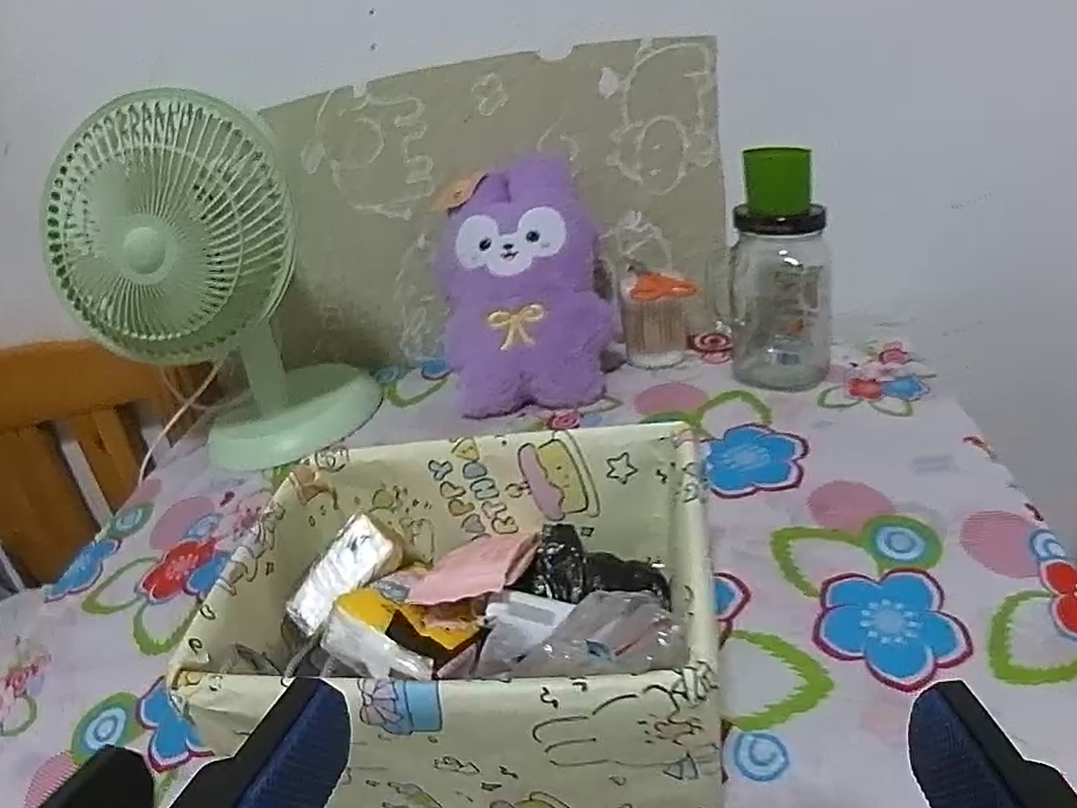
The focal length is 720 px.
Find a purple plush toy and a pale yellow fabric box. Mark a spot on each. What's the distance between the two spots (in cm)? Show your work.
Purple plush toy: pixel (514, 266), depth ~ 53.4 cm
Pale yellow fabric box: pixel (584, 757), depth ~ 21.5 cm
Gap in the image plane ~ 26.8 cm
Depth gap = 53.4 - 21.5 = 31.9 cm
Straight-line distance = sqrt(gap in the image plane**2 + depth gap**2) = sqrt(26.8**2 + 31.9**2) = 41.7 cm
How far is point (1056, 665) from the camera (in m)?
0.29
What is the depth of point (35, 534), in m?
0.77
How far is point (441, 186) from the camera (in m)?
0.60
